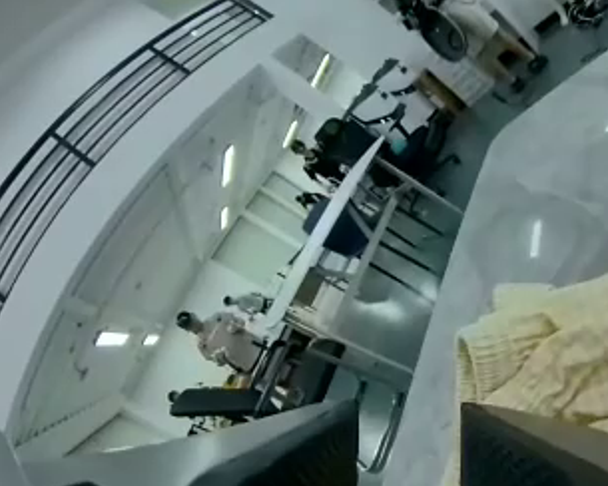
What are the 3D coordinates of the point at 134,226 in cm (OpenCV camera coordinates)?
(-194.6, -20.0, 350.9)

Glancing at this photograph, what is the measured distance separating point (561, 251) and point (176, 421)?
25.158 feet

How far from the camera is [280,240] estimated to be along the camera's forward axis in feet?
20.589

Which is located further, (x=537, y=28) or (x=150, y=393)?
(x=150, y=393)

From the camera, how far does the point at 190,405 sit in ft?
4.229

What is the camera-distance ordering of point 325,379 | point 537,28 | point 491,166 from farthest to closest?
point 537,28
point 325,379
point 491,166

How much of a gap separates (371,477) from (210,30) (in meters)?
5.100

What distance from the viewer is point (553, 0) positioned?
172.2 cm

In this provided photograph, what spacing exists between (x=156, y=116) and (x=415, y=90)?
2.895 m

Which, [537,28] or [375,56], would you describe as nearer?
[537,28]

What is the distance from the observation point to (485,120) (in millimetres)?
2318

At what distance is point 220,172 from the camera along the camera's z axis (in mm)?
5226

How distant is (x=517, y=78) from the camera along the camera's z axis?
1.995 meters

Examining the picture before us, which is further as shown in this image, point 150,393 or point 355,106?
point 150,393

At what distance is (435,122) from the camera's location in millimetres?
3126

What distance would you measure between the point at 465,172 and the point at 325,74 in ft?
16.724

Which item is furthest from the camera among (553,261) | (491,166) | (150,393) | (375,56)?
(150,393)

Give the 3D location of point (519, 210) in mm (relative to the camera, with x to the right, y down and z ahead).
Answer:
(195, -34, 229)

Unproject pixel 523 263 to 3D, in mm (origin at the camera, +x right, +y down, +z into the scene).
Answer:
(169, 15, 192)

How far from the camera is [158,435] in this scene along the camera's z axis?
5.929 metres

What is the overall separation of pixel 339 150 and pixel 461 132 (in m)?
1.271

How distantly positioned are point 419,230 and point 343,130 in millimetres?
1220

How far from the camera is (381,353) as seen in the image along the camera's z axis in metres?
1.864
